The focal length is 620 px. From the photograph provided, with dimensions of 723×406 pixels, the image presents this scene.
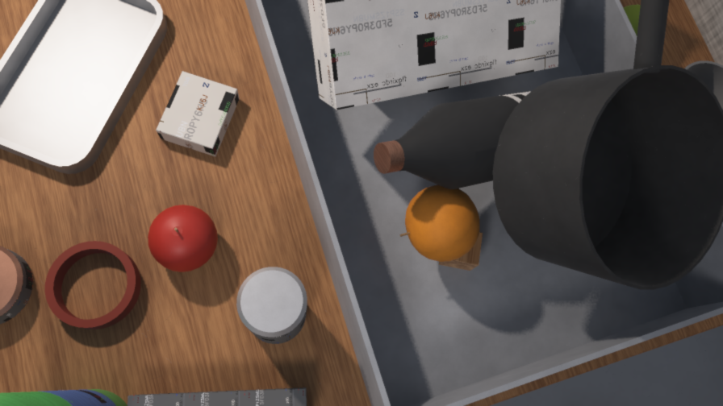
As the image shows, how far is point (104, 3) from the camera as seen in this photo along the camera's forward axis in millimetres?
782

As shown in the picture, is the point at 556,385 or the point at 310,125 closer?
the point at 310,125

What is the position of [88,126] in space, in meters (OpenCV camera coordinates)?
(-0.322, -0.091, 0.737)

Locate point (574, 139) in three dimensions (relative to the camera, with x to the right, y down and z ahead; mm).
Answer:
(178, -53, 521)

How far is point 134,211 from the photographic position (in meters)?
0.717

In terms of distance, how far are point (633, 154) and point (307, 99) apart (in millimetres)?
385

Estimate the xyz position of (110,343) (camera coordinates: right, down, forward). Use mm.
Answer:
(-272, 152, 676)

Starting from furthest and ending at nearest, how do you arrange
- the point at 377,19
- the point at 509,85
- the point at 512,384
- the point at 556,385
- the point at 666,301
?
the point at 556,385
the point at 509,85
the point at 666,301
the point at 377,19
the point at 512,384

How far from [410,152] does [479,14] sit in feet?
0.616

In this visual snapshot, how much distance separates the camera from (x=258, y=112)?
765mm

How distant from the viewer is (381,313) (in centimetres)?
70.9

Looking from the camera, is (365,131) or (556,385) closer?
(365,131)

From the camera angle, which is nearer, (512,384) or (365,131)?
(512,384)

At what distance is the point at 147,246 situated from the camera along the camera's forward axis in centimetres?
70.8

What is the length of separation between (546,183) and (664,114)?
0.608ft

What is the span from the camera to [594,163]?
66.8 cm

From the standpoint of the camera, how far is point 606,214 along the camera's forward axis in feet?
2.244

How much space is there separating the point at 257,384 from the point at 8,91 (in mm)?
453

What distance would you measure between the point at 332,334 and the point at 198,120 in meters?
0.292

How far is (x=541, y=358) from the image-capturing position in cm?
71.2

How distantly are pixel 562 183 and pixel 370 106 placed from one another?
1.030ft

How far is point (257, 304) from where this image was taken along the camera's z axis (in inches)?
22.92

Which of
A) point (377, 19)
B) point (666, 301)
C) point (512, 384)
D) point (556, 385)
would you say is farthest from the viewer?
point (556, 385)
